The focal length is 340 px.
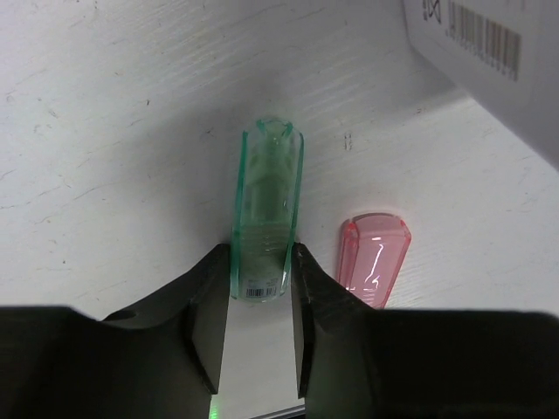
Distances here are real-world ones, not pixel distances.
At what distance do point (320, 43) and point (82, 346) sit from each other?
9.7cm

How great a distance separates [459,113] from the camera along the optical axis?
0.390ft

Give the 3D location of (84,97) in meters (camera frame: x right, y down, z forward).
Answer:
(-0.058, -0.036, 0.105)

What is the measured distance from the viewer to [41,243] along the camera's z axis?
0.14 m

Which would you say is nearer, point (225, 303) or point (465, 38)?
point (465, 38)

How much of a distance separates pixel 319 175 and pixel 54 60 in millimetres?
92

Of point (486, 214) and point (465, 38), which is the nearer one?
point (465, 38)

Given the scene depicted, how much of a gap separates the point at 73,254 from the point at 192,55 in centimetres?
9.9

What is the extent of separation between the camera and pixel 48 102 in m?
0.10

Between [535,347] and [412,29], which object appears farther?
[412,29]

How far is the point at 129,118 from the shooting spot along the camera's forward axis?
11.0cm

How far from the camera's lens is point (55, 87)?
102mm

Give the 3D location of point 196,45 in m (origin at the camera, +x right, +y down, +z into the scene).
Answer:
(-0.022, -0.048, 0.099)

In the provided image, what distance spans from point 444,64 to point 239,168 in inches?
2.81

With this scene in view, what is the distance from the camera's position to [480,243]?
16.2 centimetres

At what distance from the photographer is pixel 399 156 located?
12.8 cm

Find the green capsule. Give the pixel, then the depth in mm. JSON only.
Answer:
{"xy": [268, 201], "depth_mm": 128}

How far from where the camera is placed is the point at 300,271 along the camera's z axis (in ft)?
0.35

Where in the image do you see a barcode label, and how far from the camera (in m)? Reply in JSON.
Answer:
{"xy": [489, 35], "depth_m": 0.058}
